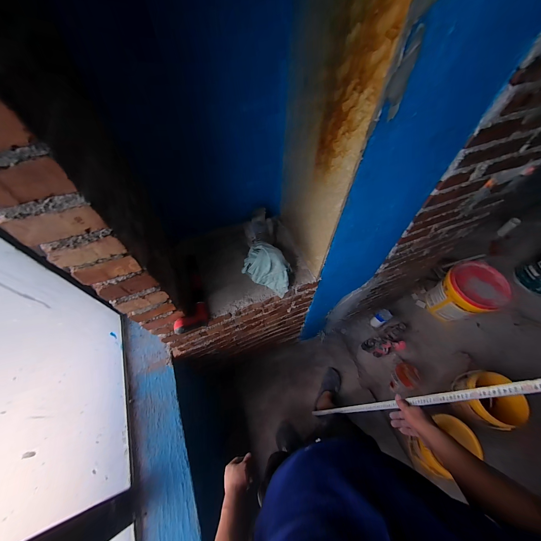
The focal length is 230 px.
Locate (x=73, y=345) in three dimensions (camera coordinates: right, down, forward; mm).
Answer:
(-510, 195, 597)

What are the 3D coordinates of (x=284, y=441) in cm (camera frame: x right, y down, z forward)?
(7.0, 87.7, 118.1)

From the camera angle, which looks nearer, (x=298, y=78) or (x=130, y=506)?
(x=298, y=78)

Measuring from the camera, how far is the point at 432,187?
62.0 cm

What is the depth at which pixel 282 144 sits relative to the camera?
28.10 inches

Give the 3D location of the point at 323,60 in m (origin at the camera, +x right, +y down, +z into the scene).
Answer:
(0.098, -0.389, 0.428)

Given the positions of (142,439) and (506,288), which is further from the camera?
(506,288)

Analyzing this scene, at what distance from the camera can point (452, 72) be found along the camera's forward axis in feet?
1.194

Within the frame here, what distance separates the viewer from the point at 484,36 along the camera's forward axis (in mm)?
339

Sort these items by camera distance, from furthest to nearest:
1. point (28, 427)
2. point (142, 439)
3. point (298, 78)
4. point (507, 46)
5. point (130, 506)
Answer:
point (142, 439) → point (130, 506) → point (298, 78) → point (28, 427) → point (507, 46)

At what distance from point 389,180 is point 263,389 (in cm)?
130.1

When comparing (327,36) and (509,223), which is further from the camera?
(509,223)

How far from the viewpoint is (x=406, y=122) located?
0.408 m

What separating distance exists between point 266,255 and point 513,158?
0.738 m

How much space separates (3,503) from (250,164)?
37.16 inches

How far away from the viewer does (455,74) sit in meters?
0.368

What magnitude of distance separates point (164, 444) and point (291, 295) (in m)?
0.617

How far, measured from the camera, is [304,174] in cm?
66.0

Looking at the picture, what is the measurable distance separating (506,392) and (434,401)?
16.6 centimetres

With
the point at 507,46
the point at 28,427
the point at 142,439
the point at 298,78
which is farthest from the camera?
the point at 142,439

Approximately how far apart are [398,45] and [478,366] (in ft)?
6.214

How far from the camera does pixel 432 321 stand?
5.274 feet

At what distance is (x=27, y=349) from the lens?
0.479 metres
